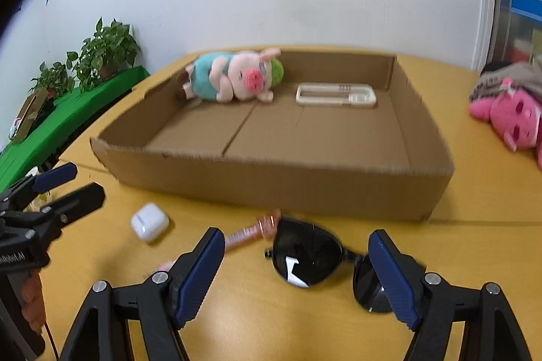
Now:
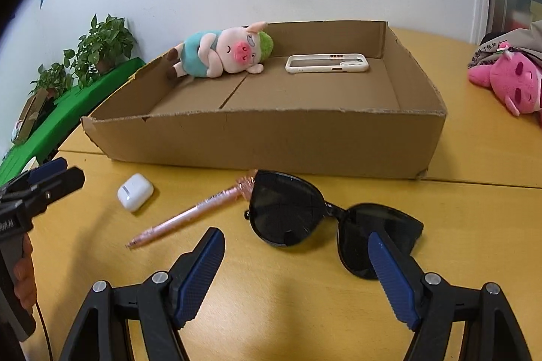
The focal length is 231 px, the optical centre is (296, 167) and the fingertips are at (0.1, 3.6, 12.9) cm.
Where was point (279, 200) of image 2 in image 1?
[299, 243]
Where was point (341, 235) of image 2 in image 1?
[356, 277]
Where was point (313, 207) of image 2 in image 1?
[330, 251]
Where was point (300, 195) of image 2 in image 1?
[319, 240]
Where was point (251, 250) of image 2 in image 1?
[272, 287]
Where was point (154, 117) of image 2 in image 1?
[172, 155]
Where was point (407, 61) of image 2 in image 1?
[417, 105]
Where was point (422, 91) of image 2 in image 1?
[432, 145]
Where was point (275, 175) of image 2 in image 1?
[297, 222]
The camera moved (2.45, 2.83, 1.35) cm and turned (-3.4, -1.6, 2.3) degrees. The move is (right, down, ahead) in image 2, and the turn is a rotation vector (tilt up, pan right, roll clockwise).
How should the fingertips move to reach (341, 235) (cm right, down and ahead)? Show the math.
Same point in image 1: (356, 277)
Lens distortion: too large to triangulate
Estimated depth: about 15.8 cm
Right of the camera: about 3.3 cm
Down from the camera: about 4.8 cm
Offset = (right, down, depth) - fingertips = (3.3, 4.8, 15.8) - (0.1, 3.6, 12.9) = (3.2, 1.2, 2.9) cm
If I closed now, would that point be between the fingertips? no
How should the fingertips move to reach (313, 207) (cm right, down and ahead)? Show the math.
Same point in image 1: (330, 251)
Lens distortion: too large to triangulate
Estimated depth: about 16.1 cm
Right of the camera = (x - centre x) * depth / focal length = (313 - 296) * 16.1 / 231 = 1.2 cm
Down from the camera = (y - centre y) * depth / focal length = (207 - 167) * 16.1 / 231 = 2.8 cm
Offset = (right, down, depth) - fingertips = (1.2, 2.8, 16.1) - (0.1, 3.6, 12.9) = (1.1, -0.8, 3.2) cm
If I closed now, would that point be between the fingertips? no
